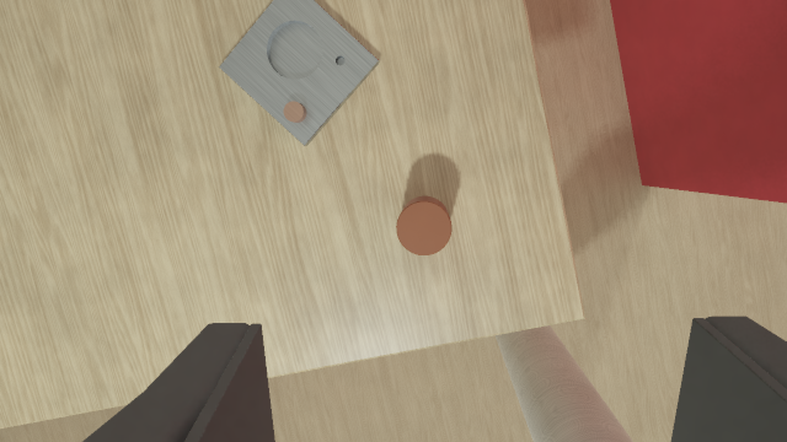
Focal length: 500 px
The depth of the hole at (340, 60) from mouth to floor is 0.3 inches.
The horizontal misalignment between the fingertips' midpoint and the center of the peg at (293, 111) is 5.0 inches.
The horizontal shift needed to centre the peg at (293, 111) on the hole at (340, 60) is 1.9 inches.
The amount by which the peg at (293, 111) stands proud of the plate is 0.4 inches.
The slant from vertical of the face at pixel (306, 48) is 90°.
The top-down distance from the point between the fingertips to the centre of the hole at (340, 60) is 5.1 inches.
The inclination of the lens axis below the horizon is 82°.
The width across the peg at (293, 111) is 0.6 inches.
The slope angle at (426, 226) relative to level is 0°.
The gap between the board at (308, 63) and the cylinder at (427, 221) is 3.4 inches.
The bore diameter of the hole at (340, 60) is 0.3 inches.
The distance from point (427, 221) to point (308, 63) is 5.9 inches.
